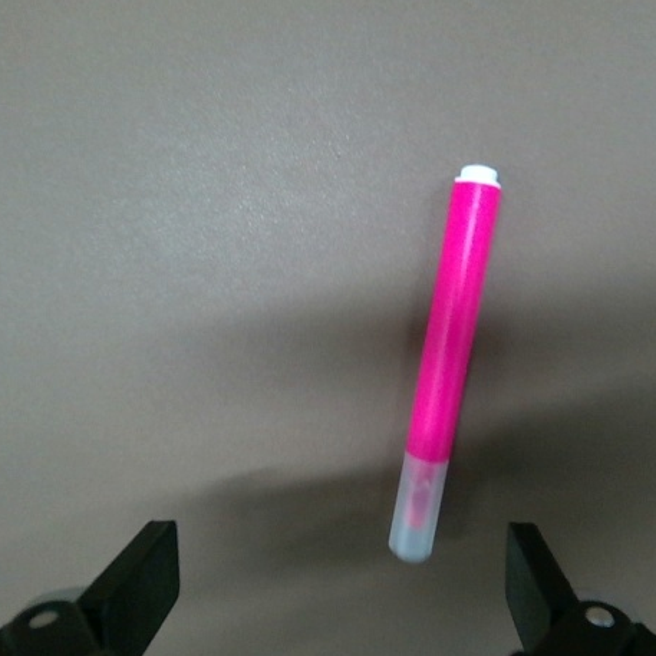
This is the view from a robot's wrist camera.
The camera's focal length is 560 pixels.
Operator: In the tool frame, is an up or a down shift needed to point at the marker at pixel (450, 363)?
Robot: Up.
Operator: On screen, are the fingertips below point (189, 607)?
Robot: No.
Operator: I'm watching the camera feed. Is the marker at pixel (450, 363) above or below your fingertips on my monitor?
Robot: Above.
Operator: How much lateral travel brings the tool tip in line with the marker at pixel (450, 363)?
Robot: 3.3 cm right.
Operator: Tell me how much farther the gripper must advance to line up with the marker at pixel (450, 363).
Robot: 1.5 cm.
